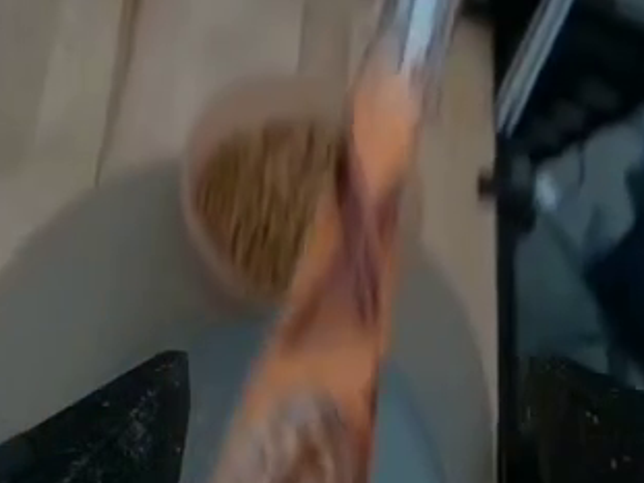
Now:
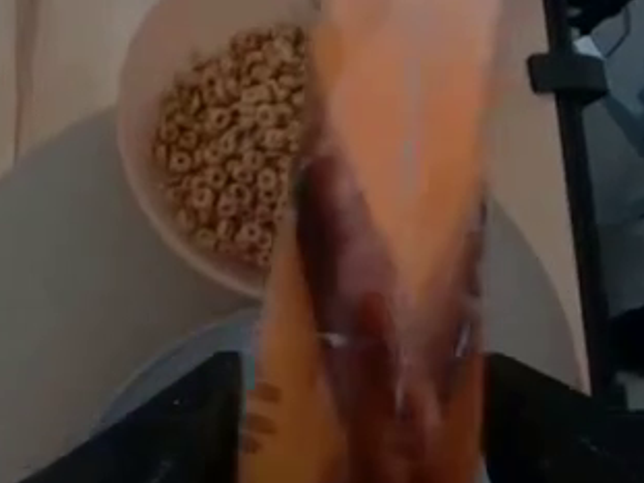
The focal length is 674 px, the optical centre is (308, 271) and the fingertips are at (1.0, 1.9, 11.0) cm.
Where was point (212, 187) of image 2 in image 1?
[236, 222]
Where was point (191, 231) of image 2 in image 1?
[219, 250]
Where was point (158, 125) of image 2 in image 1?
[206, 173]
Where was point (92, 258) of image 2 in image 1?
[139, 261]
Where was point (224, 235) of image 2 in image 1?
[241, 258]
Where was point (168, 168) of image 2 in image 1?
[209, 204]
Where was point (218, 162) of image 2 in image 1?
[243, 207]
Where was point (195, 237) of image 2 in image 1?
[222, 255]
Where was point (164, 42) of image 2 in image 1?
[220, 118]
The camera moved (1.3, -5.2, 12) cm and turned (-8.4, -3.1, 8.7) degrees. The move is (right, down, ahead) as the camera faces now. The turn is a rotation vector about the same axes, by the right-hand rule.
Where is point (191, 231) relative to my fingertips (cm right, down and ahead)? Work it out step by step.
In image 1: (219, 250)
Lens distortion: small
With the camera's turn undone = (219, 250) rotated by (8.4, 3.1, -8.7) degrees = (245, 162)
Parallax in y = 162 - 231 = -69 px
Pixels from centre = 162 - 271 = -109 px
Depth = (focal length * move down - pixels from centre * move ahead) / parallax = (674 * (-5.2) - (-109) * 12) / (-69) = (-3504.8 - (-1308)) / (-69) = -2196.8 / (-69) = 31.8 cm
Right of the camera = (x - centre x) * depth / focal length = (191 - 308) * 31.8 / 674 = -5.5 cm
Down from the camera = (y - centre y) * depth / focal length = (231 - 271) * 31.8 / 674 = -1.9 cm
From the fingertips = (right, down, depth) - fingertips = (-5.5, -1.9, 31.8) - (1.0, 1.9, 11.0) = (-6.5, -3.8, 20.8) cm
Would the fingertips close on that exact spot? no
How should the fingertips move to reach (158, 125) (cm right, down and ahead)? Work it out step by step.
In image 1: (206, 173)
Lens distortion: small
With the camera's turn undone = (206, 173) rotated by (8.4, 3.1, -8.7) degrees = (219, 85)
Parallax in x = 219 - 158 = 61 px
Pixels from centre = 219 - 308 = -89 px
Depth = (focal length * move right - pixels from centre * move ahead) / parallax = (674 * 1.3 - (-89) * 12) / 61 = (876.2 - (-1068)) / 61 = 1944.2 / 61 = 31.9 cm
Right of the camera = (x - centre x) * depth / focal length = (158 - 308) * 31.9 / 674 = -7.1 cm
Down from the camera = (y - centre y) * depth / focal length = (125 - 271) * 31.9 / 674 = -6.9 cm
From the fingertips = (right, down, depth) - fingertips = (-7.1, -6.9, 31.9) - (1.0, 1.9, 11.0) = (-8.1, -8.8, 20.9) cm
Would the fingertips close on that exact spot? no
